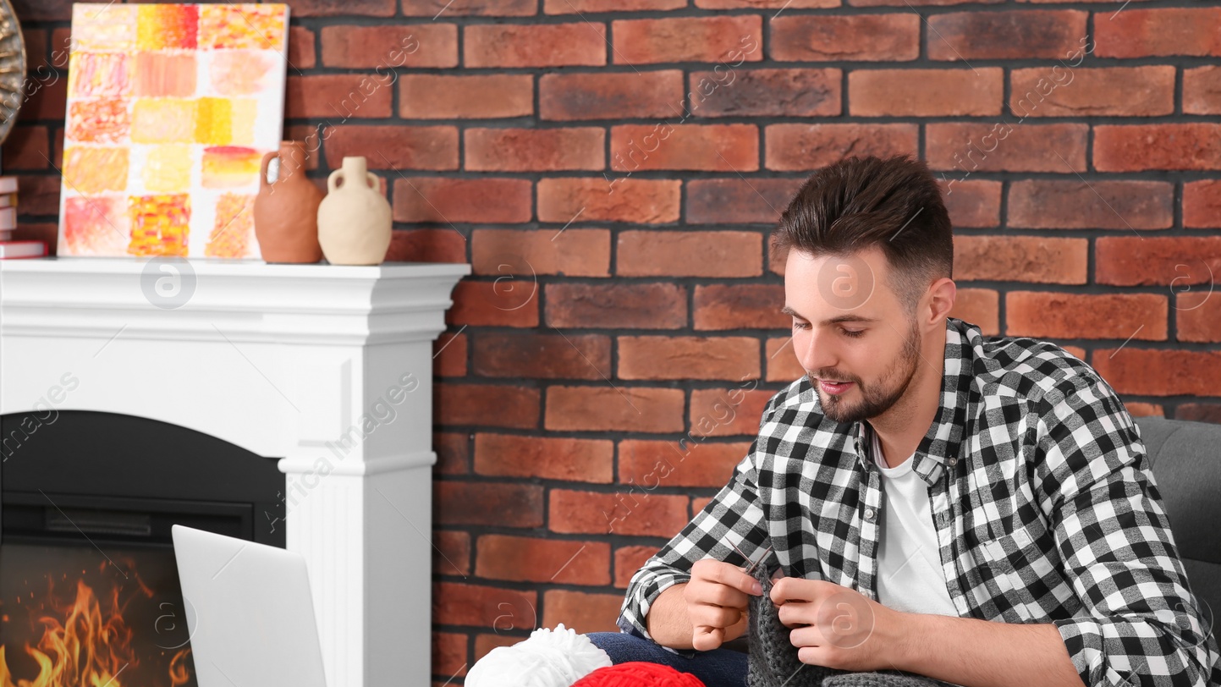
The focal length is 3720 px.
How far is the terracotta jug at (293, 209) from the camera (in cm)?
588.2
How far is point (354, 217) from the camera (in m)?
5.837
